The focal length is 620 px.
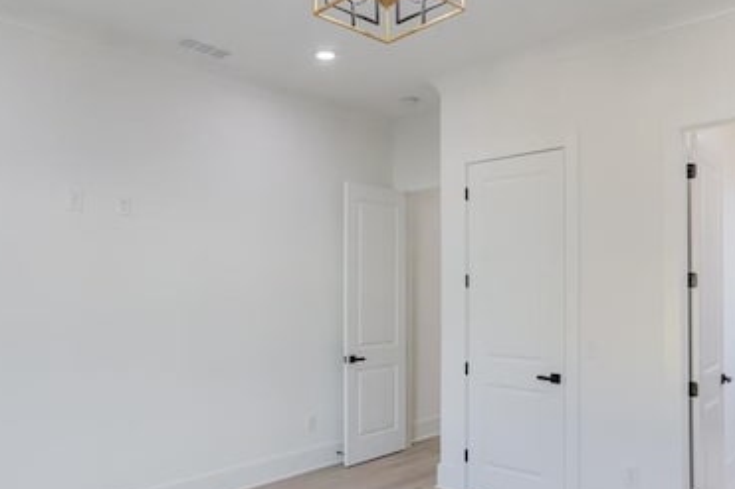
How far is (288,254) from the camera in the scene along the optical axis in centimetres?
487

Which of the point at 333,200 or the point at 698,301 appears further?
the point at 333,200

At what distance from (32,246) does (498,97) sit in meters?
3.05

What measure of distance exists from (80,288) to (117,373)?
0.58 m

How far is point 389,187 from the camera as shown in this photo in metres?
5.69

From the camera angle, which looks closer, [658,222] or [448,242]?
[658,222]

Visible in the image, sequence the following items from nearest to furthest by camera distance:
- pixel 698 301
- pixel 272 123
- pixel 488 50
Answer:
pixel 698 301 < pixel 488 50 < pixel 272 123

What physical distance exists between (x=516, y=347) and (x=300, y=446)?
1915 millimetres

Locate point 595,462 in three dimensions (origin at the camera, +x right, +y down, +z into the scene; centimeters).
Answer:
(137, 132, 365)

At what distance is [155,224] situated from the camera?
13.4ft

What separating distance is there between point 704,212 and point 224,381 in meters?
3.30

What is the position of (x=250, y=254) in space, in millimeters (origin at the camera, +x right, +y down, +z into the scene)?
(-873, 82, 4609)

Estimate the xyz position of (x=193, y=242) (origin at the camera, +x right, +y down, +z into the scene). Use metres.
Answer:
(-1.20, -0.01, 4.27)

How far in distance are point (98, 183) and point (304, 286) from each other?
5.79ft

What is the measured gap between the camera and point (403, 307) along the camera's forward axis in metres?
5.54

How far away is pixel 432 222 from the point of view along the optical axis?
6274 millimetres

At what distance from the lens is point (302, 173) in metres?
5.01

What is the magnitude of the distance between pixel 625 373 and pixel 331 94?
9.80 feet

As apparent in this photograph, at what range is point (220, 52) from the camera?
13.6 feet

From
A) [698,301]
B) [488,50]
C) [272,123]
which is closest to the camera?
[698,301]

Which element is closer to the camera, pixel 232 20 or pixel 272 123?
pixel 232 20

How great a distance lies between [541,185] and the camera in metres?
4.04

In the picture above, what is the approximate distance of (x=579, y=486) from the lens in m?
3.71
